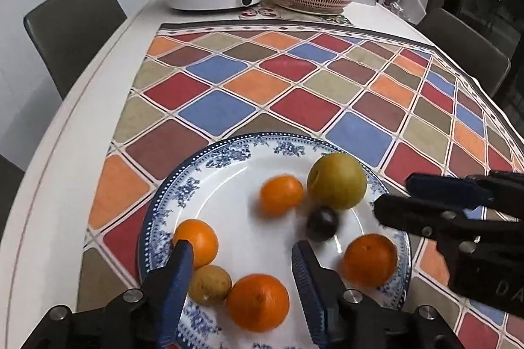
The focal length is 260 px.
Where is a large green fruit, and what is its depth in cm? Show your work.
Pixel: (336, 180)
Edge pixels: (329, 207), (346, 153)
Size in the image = sqrt((346 - 329)^2 + (207 - 153)^2) = 57 px
True size: about 4.4 cm
Depth = focal length * true size / size in the image = 260 * 4.4 / 57 = 20.1 cm
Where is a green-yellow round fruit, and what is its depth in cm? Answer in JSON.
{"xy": [211, 282], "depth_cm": 16.0}
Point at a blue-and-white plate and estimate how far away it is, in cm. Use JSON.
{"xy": [215, 187], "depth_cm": 22.9}
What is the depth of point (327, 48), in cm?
42.2
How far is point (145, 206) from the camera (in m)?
0.223
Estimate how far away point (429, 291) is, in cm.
17.1
